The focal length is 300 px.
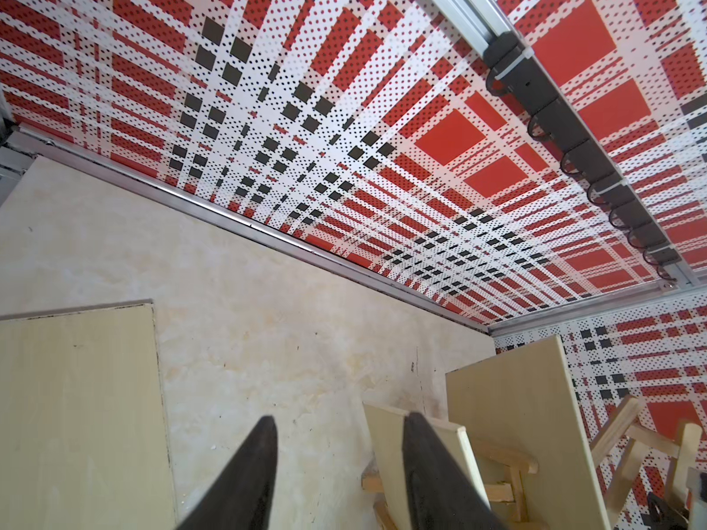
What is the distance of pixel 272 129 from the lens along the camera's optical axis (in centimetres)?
41.6

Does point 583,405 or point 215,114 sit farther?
point 583,405

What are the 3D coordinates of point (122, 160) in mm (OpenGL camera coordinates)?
(-379, 160, -469)

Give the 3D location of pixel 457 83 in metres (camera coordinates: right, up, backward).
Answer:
(0.119, 0.198, -0.350)

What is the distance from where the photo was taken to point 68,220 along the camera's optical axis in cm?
38.6

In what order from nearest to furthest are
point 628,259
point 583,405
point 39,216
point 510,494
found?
point 39,216
point 510,494
point 628,259
point 583,405

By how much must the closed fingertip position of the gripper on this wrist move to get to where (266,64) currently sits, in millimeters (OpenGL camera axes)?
(-96, 266, -241)

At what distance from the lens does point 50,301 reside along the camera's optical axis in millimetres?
348

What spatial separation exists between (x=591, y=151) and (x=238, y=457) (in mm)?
473

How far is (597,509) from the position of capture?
346mm

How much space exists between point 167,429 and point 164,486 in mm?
60

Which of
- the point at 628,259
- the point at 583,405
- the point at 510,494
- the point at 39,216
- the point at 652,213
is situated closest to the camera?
the point at 39,216

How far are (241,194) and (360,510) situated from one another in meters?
0.553

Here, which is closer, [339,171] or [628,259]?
[339,171]

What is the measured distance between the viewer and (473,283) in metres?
0.805

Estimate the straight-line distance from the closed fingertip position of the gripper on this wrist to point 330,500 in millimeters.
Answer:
489

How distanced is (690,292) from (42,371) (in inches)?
45.50

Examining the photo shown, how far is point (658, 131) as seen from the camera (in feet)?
1.293

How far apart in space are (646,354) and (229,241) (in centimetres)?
94.4

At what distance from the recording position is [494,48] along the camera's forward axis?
0.284 meters

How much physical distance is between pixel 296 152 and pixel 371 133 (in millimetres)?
117

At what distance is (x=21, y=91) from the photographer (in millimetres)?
360

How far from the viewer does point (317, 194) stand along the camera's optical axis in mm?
534

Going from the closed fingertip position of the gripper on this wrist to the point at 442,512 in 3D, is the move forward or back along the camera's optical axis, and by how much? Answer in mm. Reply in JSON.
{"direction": "back", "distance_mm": 31}

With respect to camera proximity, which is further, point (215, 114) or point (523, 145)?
point (523, 145)

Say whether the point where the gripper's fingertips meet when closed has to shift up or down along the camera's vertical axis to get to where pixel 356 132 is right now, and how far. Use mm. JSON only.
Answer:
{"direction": "up", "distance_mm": 224}

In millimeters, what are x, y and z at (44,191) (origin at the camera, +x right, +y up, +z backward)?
(-416, 92, -380)
